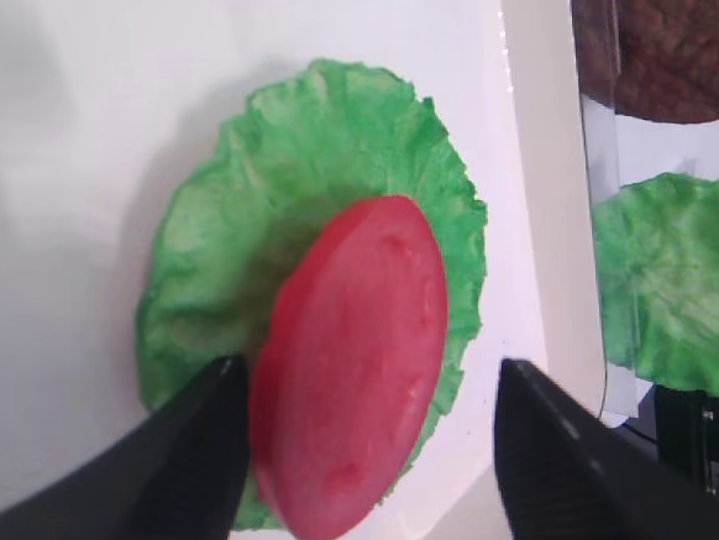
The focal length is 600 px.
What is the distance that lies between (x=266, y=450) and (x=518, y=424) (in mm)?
52

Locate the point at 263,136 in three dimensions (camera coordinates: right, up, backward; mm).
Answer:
(-21, 30, -134)

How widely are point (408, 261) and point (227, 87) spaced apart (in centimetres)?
6.3

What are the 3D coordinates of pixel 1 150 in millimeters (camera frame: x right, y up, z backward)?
(-70, 23, -119)

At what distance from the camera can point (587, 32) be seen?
0.244 m

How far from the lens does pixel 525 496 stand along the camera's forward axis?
10.4cm

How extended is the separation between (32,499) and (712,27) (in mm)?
253

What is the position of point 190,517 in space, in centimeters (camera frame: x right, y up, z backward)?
(-2.4, -3.5, -8.9)

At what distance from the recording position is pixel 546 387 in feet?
0.338

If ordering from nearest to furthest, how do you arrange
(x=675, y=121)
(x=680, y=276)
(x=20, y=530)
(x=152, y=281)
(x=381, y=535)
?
(x=20, y=530) < (x=152, y=281) < (x=381, y=535) < (x=675, y=121) < (x=680, y=276)

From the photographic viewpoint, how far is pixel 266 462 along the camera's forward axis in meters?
0.127

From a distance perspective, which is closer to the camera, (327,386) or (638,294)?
(327,386)

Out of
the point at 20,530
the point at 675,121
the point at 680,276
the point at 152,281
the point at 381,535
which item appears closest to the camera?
the point at 20,530

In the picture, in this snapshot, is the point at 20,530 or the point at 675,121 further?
the point at 675,121

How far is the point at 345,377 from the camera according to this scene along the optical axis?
0.455ft

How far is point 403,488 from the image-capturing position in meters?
0.223

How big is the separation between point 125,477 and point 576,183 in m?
0.215

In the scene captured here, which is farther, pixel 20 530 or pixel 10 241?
pixel 10 241

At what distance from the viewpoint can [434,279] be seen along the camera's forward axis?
0.534ft

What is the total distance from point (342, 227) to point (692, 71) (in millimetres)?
176

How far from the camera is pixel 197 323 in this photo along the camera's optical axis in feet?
0.424

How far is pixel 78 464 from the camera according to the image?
13.9 cm

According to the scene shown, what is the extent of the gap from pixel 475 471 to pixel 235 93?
0.183 meters
